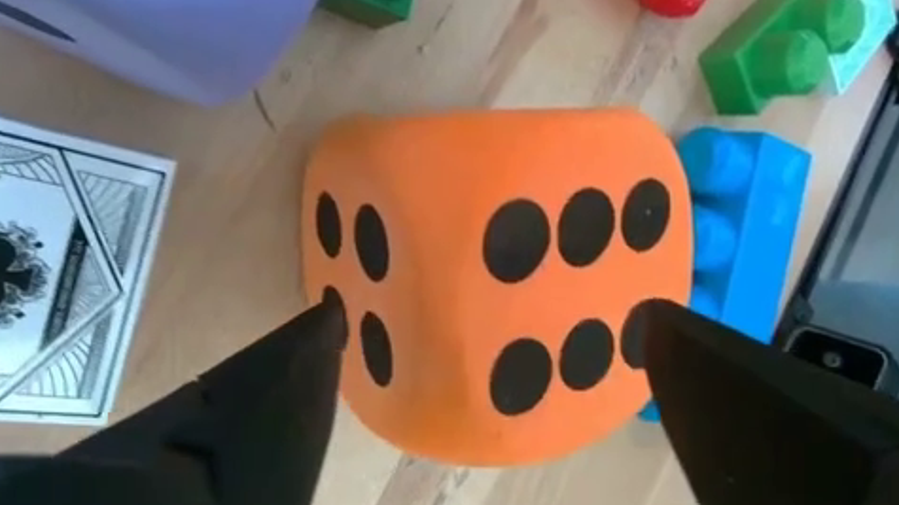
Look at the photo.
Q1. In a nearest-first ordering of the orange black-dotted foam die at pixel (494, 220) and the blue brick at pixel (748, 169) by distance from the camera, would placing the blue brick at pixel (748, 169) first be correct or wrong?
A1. Wrong.

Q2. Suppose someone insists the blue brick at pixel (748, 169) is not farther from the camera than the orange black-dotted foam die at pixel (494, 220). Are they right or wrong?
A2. Wrong.

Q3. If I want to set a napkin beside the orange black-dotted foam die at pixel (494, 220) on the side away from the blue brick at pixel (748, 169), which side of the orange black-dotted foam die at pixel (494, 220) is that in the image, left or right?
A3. Left.

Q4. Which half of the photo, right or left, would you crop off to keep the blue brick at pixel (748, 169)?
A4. Left.

